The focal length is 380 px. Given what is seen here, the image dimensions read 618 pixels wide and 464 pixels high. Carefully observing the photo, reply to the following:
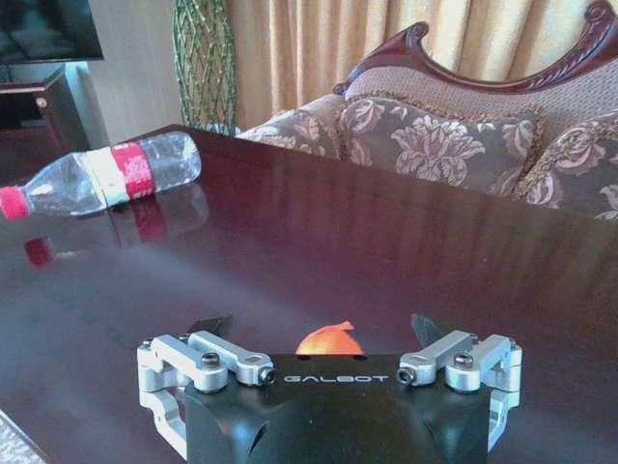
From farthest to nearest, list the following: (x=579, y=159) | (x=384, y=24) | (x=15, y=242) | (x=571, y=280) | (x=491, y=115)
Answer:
1. (x=384, y=24)
2. (x=491, y=115)
3. (x=579, y=159)
4. (x=15, y=242)
5. (x=571, y=280)

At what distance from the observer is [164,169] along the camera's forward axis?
1.445 ft

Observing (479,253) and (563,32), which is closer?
(479,253)

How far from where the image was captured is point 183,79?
1.900 meters

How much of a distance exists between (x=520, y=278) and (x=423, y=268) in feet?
0.270

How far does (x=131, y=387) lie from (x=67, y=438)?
0.042 metres

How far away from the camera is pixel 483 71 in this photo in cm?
187.5

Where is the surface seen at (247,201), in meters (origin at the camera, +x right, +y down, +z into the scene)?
(-0.066, -0.038, 0.443)

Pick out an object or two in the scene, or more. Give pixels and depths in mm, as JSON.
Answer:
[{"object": "small orange scrap", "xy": [328, 340], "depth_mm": 249}]

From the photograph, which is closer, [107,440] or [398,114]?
[107,440]

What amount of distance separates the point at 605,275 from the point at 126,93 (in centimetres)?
261.5

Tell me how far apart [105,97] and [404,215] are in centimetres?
242.1

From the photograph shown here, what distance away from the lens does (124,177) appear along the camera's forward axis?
416 millimetres

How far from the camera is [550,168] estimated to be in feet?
3.851

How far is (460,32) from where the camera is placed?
1.790 meters

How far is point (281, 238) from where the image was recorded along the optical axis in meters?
0.381

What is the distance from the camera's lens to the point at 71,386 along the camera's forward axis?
0.817 feet

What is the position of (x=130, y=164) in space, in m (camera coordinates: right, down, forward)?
(-0.193, -0.077, 0.419)
